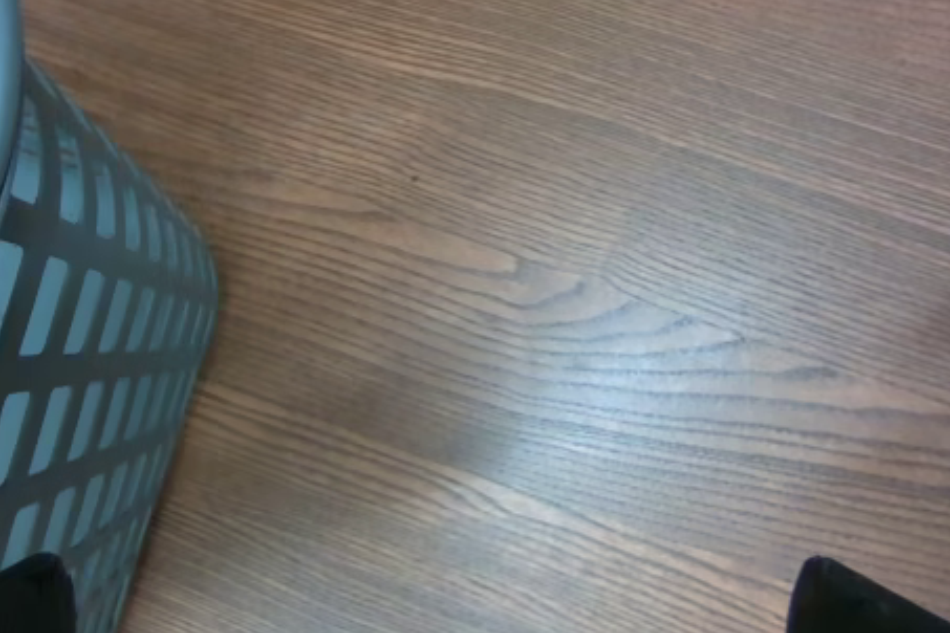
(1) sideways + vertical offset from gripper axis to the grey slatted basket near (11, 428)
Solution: Left 11.1 cm, then down 2.6 cm
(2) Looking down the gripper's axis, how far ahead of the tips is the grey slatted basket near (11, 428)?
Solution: 8.5 cm
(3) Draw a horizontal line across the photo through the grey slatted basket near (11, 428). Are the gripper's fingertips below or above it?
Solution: Below
